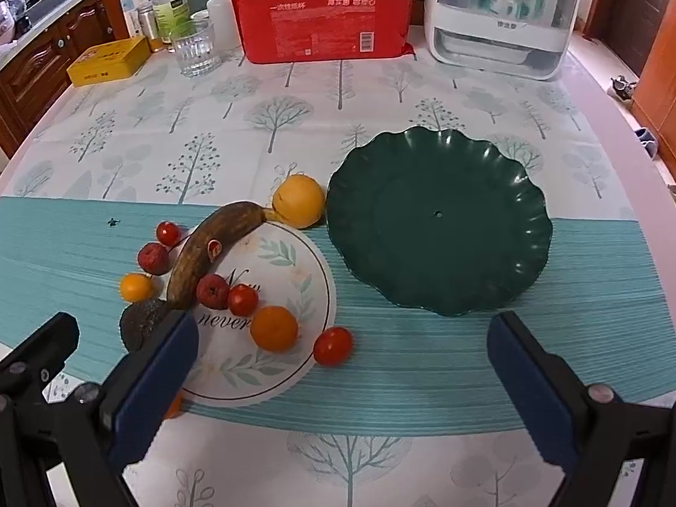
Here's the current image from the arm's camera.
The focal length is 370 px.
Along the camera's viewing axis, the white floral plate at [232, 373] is 29.2cm out.
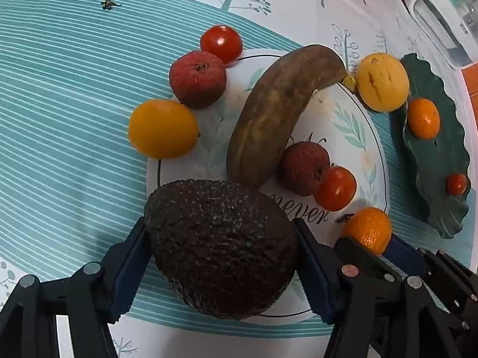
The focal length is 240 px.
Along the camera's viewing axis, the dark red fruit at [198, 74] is 12.3cm out.
